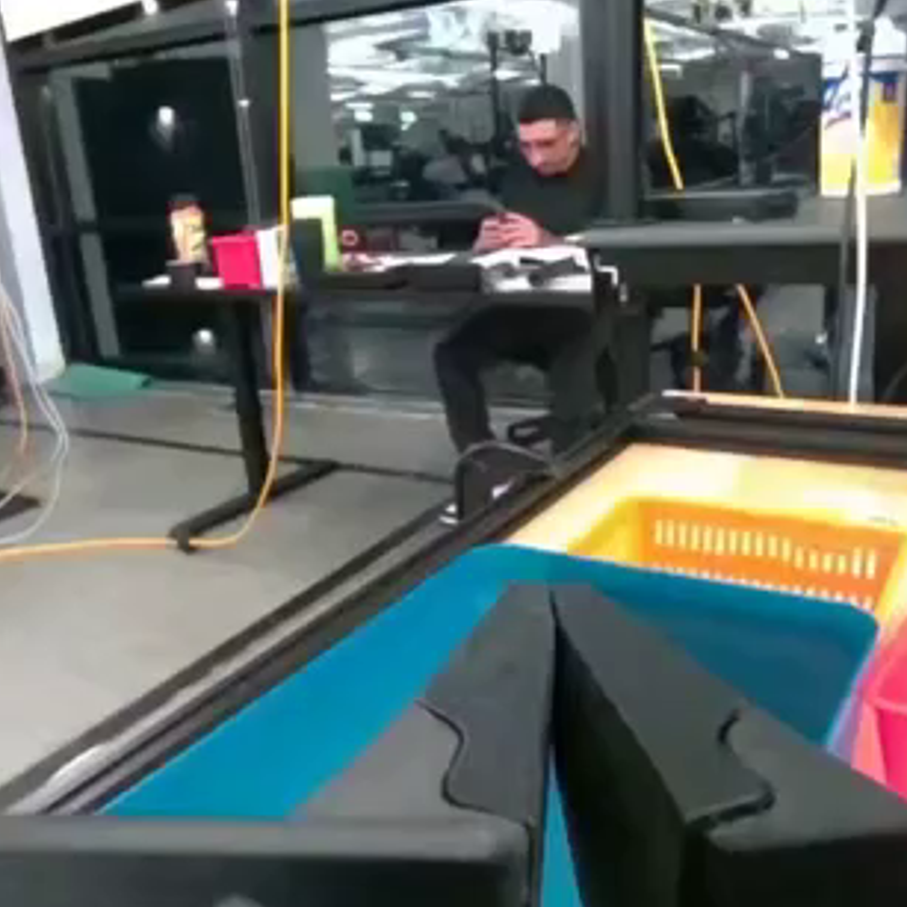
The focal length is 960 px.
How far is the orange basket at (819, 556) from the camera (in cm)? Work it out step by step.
Actual size ≈ 15.2 cm
Edge pixels: (609, 514), (898, 576)
Apparent size = √((898 − 609)² + (576 − 514)²) = 296 px
Distance = focal length × actual size ÷ apparent size = 960 × 15.2 ÷ 296 = 49.3 cm
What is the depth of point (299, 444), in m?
3.809
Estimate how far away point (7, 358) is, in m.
4.546
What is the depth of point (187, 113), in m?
4.167
